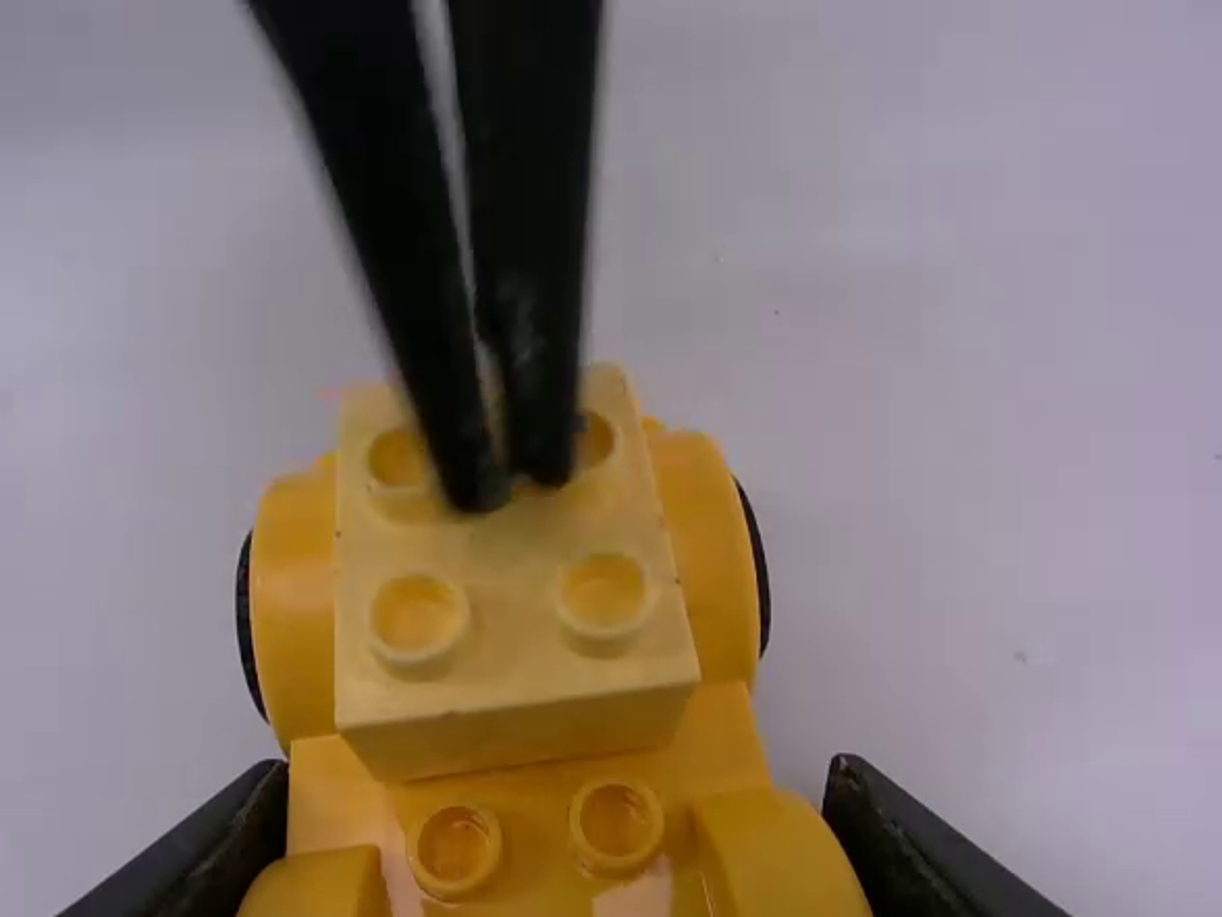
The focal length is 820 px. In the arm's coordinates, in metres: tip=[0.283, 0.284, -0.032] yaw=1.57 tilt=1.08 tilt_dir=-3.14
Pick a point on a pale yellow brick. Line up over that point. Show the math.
Pale yellow brick: pixel (510, 608)
Spot straight below the gripper: (565, 807)
Gap right in the picture ≈ -0.005 m
Gap up in the picture ≈ 0.008 m
Picture right, in the arm's axes = (cos(yaw), sin(yaw)) = (cos(1.57), sin(1.57)) = (0.001, 1.000)
Picture up, in the arm's axes = (-sin(yaw), cos(yaw)) = (-1.000, 0.001)
Move = gap right × picture right + gap up × picture up = -0.005 × (0.001, 1.000) + 0.008 × (-1.000, 0.001) = (-0.008, -0.005) m
New position = tip + move = (0.283, 0.284) + (-0.008, -0.005) = (0.275, 0.279) m
Length of the move = √((-0.008)² + (-0.005)²) = 0.009 m
Lined up already (within 0.02 m)? 0.009 < 0.02, so yes
